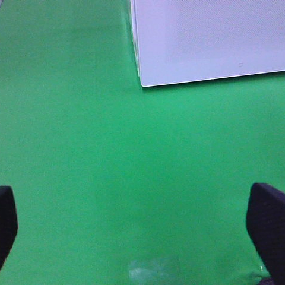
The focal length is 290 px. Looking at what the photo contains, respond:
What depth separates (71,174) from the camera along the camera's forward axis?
17.40 inches

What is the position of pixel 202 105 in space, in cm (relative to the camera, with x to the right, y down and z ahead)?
(10.5, -6.4, 51.8)

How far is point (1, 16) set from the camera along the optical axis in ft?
2.439

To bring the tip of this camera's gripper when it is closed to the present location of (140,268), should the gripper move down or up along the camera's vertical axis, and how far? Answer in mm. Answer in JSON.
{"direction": "down", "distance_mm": 123}

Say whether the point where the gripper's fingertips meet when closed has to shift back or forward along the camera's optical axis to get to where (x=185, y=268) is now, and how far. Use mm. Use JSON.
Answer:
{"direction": "forward", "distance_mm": 234}

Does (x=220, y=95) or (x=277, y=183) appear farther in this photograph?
(x=220, y=95)

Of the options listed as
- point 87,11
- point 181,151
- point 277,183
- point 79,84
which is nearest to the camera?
point 277,183

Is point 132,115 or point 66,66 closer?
point 132,115

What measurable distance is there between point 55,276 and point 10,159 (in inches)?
7.90

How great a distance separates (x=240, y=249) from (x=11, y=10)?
0.780 metres

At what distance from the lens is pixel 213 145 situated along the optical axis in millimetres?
464

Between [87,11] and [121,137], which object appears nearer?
[121,137]

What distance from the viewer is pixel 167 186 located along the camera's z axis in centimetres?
42.4

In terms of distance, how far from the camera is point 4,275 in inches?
14.17

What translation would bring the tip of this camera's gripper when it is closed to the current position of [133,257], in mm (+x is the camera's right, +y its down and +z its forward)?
(-7, 114, 244)

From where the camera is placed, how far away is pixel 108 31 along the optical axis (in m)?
0.678

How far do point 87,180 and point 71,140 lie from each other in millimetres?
83

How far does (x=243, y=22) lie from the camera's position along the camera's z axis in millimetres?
461

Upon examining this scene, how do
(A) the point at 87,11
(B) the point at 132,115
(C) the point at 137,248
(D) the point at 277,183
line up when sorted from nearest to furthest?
(C) the point at 137,248 → (D) the point at 277,183 → (B) the point at 132,115 → (A) the point at 87,11

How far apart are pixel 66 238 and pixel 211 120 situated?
0.290 meters

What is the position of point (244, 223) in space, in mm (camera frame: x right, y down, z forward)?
(130, 103, 386)

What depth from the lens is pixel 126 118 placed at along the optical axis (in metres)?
0.506

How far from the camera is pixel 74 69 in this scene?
59.9 cm

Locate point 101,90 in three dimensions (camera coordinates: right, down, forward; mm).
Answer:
(-79, -100, 555)

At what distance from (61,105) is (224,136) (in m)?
0.292

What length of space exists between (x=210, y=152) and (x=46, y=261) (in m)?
0.273

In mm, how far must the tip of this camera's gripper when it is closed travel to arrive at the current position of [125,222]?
283
